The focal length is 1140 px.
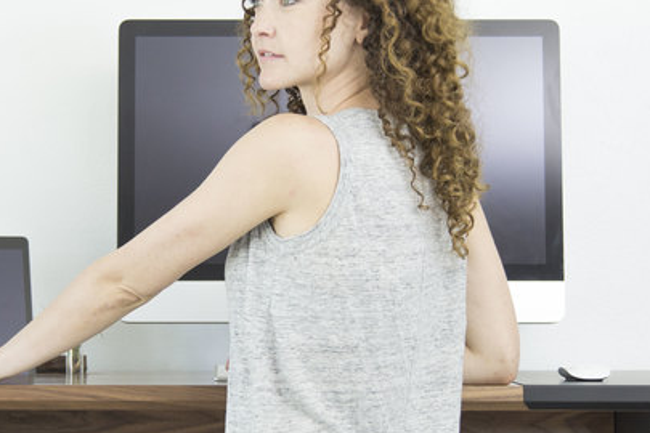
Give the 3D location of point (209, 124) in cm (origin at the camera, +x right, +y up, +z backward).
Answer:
(-19, 15, -190)

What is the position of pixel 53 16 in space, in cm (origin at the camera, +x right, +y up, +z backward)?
(-54, 39, -222)

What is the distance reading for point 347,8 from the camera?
1.20m

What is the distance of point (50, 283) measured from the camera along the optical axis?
219 cm

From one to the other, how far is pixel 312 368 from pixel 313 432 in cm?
6

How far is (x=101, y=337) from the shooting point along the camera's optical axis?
2.19 meters

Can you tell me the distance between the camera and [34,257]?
2188 millimetres

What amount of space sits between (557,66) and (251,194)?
3.24 feet

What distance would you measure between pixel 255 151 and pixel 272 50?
0.16 metres

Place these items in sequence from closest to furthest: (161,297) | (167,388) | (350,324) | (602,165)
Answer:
1. (350,324)
2. (167,388)
3. (161,297)
4. (602,165)

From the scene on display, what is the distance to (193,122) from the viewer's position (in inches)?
74.9

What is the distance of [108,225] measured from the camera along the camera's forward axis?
2208 mm

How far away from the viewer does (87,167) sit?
2214 mm

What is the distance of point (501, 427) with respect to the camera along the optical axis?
1.83 metres

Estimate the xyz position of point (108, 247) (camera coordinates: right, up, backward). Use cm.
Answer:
(-42, -6, -220)

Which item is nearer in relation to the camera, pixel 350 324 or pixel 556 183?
pixel 350 324

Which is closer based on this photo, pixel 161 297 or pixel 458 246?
pixel 458 246

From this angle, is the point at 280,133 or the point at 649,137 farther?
the point at 649,137

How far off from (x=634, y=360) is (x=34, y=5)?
1.36 metres

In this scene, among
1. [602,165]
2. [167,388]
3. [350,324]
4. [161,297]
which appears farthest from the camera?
[602,165]

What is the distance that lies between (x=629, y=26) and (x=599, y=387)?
99 centimetres

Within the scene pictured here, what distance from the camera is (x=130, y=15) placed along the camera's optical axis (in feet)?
7.31

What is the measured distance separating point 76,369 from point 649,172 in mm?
1189
